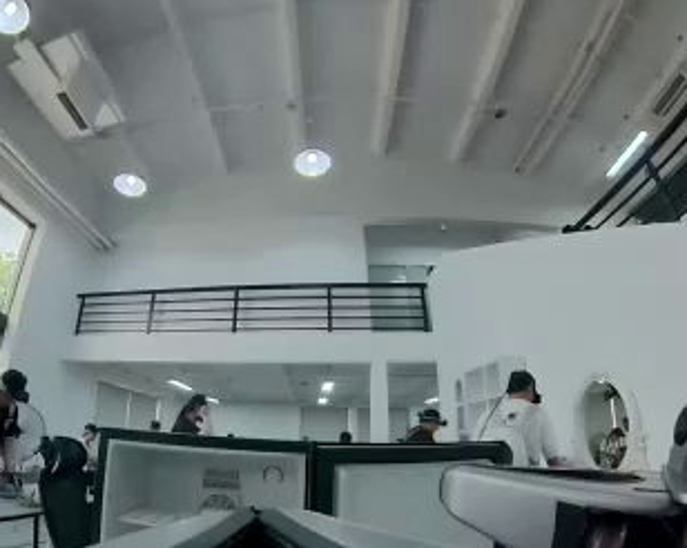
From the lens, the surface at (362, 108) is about 202.6 in away.
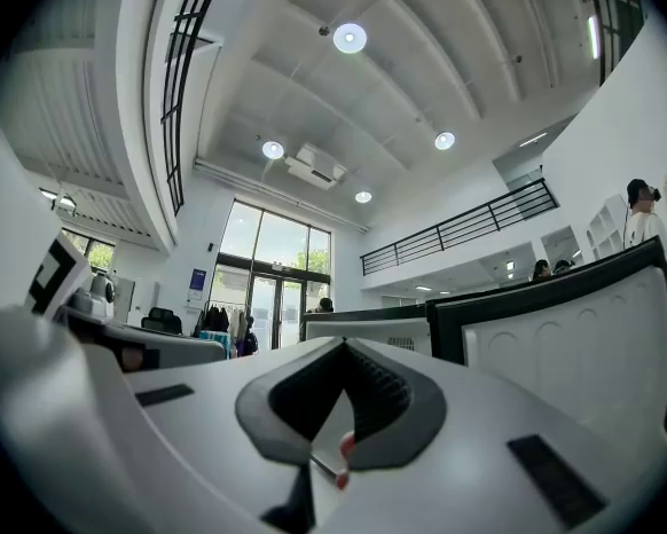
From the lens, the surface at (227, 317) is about 133.3 in away.
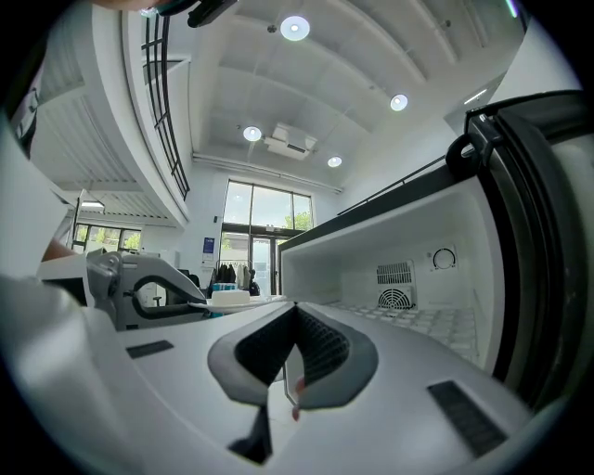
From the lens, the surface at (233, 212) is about 166.7 in away.
